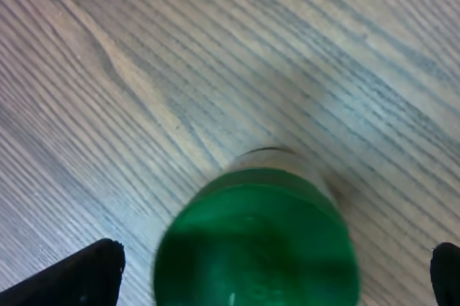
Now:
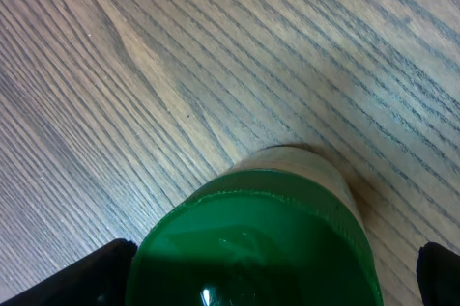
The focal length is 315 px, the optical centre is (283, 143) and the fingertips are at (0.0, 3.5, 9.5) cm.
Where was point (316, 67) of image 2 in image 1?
[290, 78]
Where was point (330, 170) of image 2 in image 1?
[309, 167]
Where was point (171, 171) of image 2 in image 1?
[164, 178]
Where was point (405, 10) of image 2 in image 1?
[363, 28]
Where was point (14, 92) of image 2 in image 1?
[3, 113]
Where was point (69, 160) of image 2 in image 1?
[63, 175]
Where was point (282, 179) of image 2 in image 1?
[274, 174]
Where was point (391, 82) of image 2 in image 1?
[355, 89]
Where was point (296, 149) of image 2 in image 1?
[277, 151]
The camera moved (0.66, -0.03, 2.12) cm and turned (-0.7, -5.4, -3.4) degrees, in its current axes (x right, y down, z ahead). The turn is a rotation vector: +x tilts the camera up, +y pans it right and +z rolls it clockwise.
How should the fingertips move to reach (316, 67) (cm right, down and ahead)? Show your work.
In image 1: (290, 78)
Lens distortion: small
Corrected for the turn = (290, 78) rotated by (0.7, 5.4, 3.4) degrees = (324, 75)
Parallax in x = 324 - 316 = 8 px, too small to triangulate
Estimated depth: about 15.1 cm
Right of the camera = (x - centre x) * depth / focal length = (316 - 283) * 15.1 / 315 = 1.6 cm
Down from the camera = (y - centre y) * depth / focal length = (67 - 143) * 15.1 / 315 = -3.6 cm
Offset = (right, down, depth) - fingertips = (1.6, -3.6, 15.1) - (0.0, 3.5, 9.5) = (1.6, -7.1, 5.6) cm
Is that point where the fingertips would close? no
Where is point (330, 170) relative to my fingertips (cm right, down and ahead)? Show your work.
In image 1: (309, 167)
Lens distortion: small
Corrected for the turn = (309, 167) rotated by (0.7, 5.4, 3.4) degrees = (338, 166)
Parallax in x = 338 - 330 = 8 px, too small to triangulate
Estimated depth: about 13.9 cm
Right of the camera = (x - centre x) * depth / focal length = (330 - 283) * 13.9 / 315 = 2.1 cm
Down from the camera = (y - centre y) * depth / focal length = (170 - 143) * 13.9 / 315 = 1.2 cm
Offset = (right, down, depth) - fingertips = (2.1, 1.2, 13.9) - (0.0, 3.5, 9.5) = (2.1, -2.3, 4.4) cm
Is that point where the fingertips would close? no
